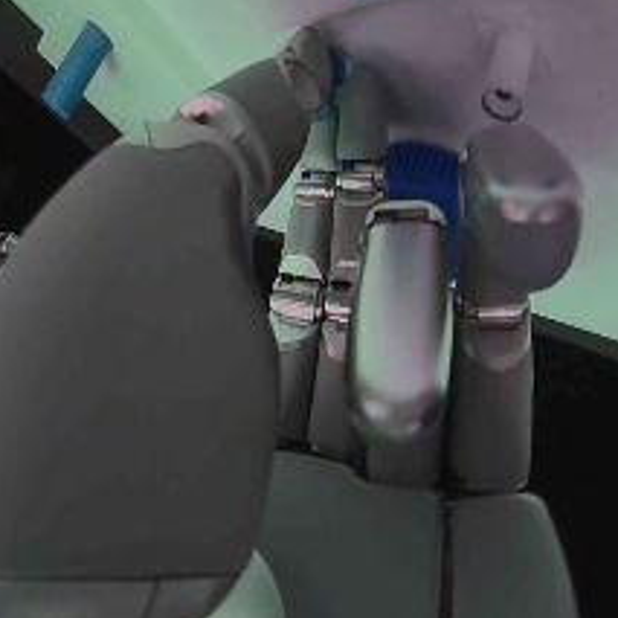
Looking through the camera, pixel [485, 47] is about eight centimetres away.
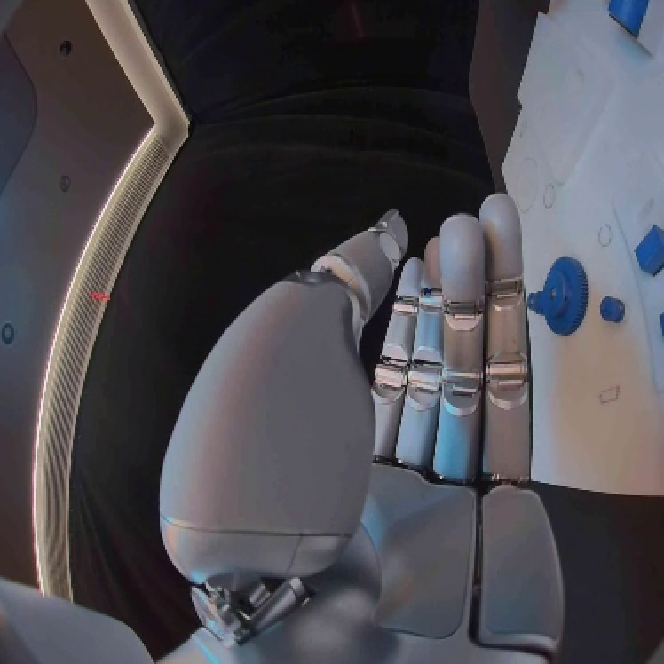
Looking through the camera, pixel [439, 167] is about sixty-six centimetres away.
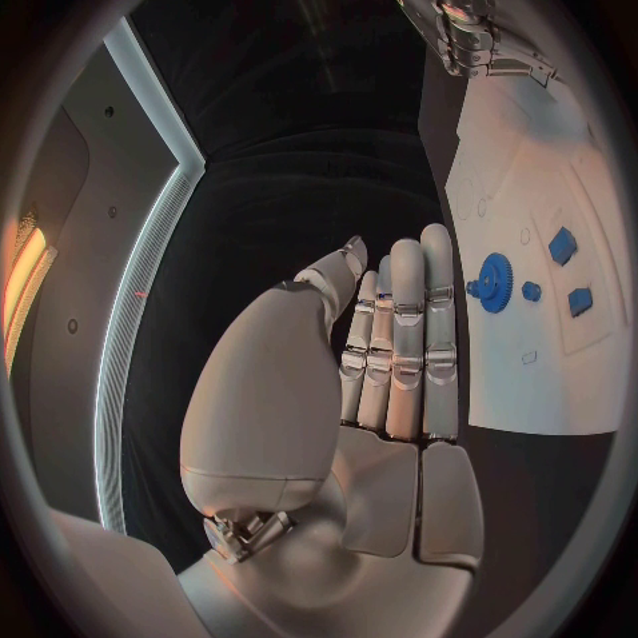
Looking through the camera, pixel [183, 206] is about one hundred twenty-three centimetres away.
